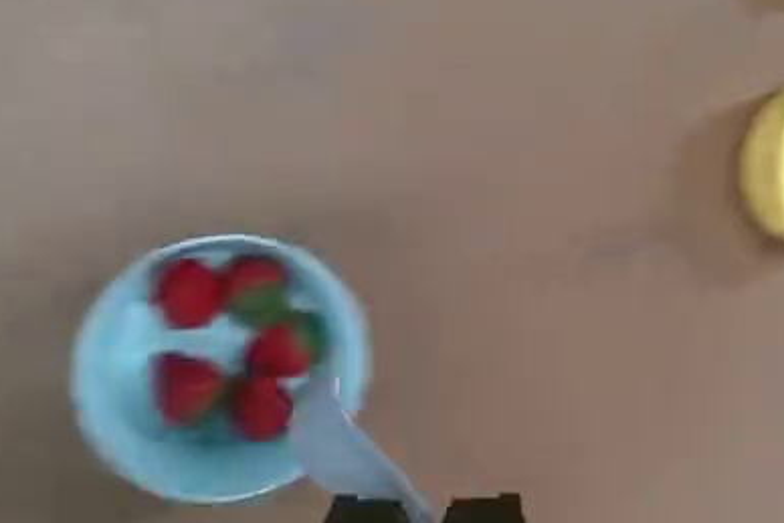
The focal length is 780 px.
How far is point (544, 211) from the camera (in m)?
0.443
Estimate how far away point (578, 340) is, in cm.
46.9
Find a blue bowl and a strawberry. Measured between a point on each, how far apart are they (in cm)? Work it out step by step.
Blue bowl: pixel (203, 463), depth ≈ 35.8 cm
Strawberry: pixel (190, 291), depth ≈ 33.6 cm
Gap across the image ≈ 7.9 cm
Depth gap = 35.8 - 33.6 = 2.2 cm
Straight-line distance = sqrt(gap across the image^2 + depth gap^2) = sqrt(7.9^2 + 2.2^2) = 8.2 cm
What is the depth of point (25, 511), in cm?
35.4
